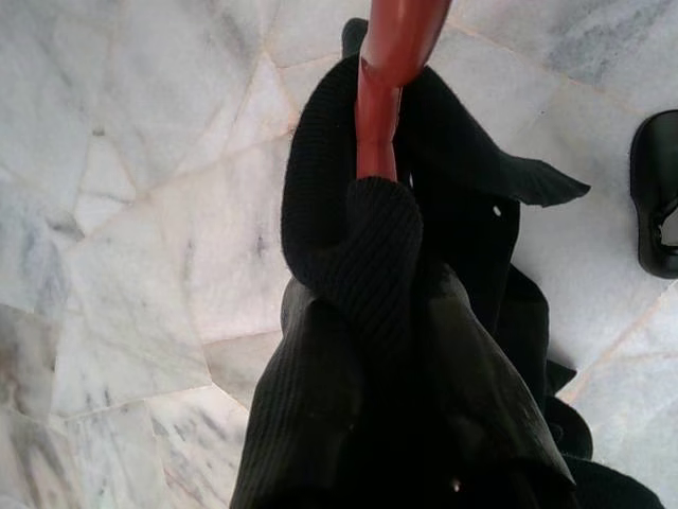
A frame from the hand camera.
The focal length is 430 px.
Prompt: Under 50 cm from the camera, the point at [266, 117]? Yes or no?
Response: No.

Prompt: Under 40 cm from the camera, the point at [308, 51]? Yes or no?
Response: No.

Prompt: Under 20 cm from the camera, the point at [372, 312]? Yes or no?
Response: Yes.

Prompt: Under 9.3 cm from the camera, the point at [353, 354]? Yes or no?
Response: Yes.

